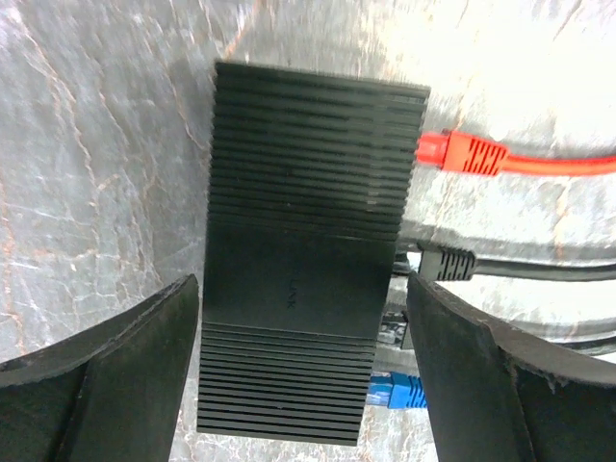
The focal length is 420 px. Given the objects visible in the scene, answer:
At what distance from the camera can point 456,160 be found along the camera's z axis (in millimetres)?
142

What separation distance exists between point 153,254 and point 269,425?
8.3 centimetres

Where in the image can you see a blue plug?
(396, 391)

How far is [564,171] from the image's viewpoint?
15.3cm

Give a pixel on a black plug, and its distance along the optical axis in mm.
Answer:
(445, 262), 155 mm

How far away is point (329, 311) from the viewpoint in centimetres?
14.9

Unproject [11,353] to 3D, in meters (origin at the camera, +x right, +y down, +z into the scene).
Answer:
(-0.133, 0.055, 0.184)

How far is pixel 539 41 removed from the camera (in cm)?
14.6

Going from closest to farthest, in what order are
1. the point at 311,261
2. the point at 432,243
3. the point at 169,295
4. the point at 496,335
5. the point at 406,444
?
the point at 496,335 → the point at 169,295 → the point at 311,261 → the point at 432,243 → the point at 406,444

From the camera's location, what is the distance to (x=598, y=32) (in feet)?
0.48

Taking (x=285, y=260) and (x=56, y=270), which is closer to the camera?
(x=285, y=260)

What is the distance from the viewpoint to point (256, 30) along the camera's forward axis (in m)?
0.14

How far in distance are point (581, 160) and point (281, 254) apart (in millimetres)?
121

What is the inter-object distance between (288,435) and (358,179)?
4.19 inches

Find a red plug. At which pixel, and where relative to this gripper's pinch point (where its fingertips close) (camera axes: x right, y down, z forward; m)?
(462,154), offset (0.054, -0.045, -0.007)

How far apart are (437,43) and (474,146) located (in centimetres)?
3.9

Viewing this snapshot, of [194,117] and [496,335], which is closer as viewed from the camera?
[496,335]

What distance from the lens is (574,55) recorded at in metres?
0.15

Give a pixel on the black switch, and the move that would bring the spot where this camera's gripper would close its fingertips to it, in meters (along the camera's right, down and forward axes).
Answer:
[308,260], offset (0.002, -0.009, -0.006)

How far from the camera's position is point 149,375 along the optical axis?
10.1 centimetres

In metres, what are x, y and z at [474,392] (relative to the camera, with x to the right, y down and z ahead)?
(0.036, 0.035, 0.090)
